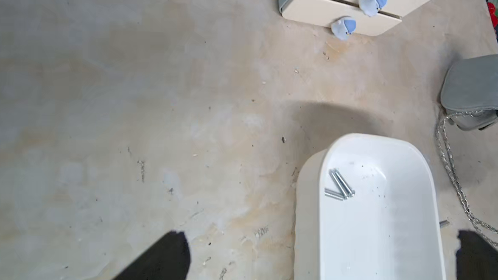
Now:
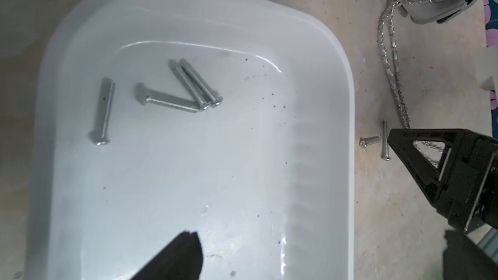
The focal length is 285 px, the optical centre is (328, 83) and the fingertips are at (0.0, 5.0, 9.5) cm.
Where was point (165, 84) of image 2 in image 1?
[328, 184]
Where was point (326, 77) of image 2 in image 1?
[413, 177]
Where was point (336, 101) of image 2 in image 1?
[422, 194]
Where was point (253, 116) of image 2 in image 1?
[368, 202]
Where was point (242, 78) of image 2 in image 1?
[361, 177]
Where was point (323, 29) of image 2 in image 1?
[414, 148]
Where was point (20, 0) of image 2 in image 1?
[274, 145]
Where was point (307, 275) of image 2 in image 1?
out of view
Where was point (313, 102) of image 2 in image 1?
[404, 193]
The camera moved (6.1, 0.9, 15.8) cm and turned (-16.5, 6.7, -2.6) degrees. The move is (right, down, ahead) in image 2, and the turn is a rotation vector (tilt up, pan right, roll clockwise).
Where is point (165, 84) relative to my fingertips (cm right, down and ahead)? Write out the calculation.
In image 1: (328, 184)
Lens distortion: small
Corrected for the turn = (328, 184) rotated by (16.5, -6.7, 2.6) degrees = (293, 98)
Parallax in x = 293 − 165 = 128 px
Pixels from centre = 293 − 328 = -35 px
Depth = (focal length × move right − pixels from centre × move ahead) / parallax = (285 × 6.1 − (-35) × 15.8) / 128 = (1738.5 − (-553)) / 128 = 2291.5 / 128 = 17.9 cm
Right of the camera = (x − centre x) × depth / focal length = (165 − 328) × 17.9 / 285 = -10.2 cm
Down from the camera = (y − centre y) × depth / focal length = (84 − 83) × 17.9 / 285 = 0.1 cm
Offset = (right, down, depth) − fingertips = (-10.2, 0.1, 17.9) − (0.0, 5.0, 9.5) = (-10.2, -4.9, 8.4) cm
Would closing now pinch that exact spot? no
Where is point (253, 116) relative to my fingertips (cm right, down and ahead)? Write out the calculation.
In image 1: (368, 202)
Lens distortion: small
Corrected for the turn = (368, 202) rotated by (16.5, -6.7, 2.6) degrees = (329, 114)
Parallax in x = 329 − 253 = 76 px
Pixels from centre = 329 − 328 = 1 px
Depth = (focal length × move right − pixels from centre × move ahead) / parallax = (285 × 6.1 − 1 × 15.8) / 76 = (1738.5 − 15.8) / 76 = 1722.7 / 76 = 22.7 cm
Right of the camera = (x − centre x) × depth / focal length = (253 − 328) × 22.7 / 285 = -6.0 cm
Down from the camera = (y − centre y) × depth / focal length = (116 − 83) × 22.7 / 285 = 2.6 cm
Offset = (right, down, depth) − fingertips = (-6.0, 2.6, 22.7) − (0.0, 5.0, 9.5) = (-6.0, -2.4, 13.2) cm
Would closing now pinch that exact spot? no
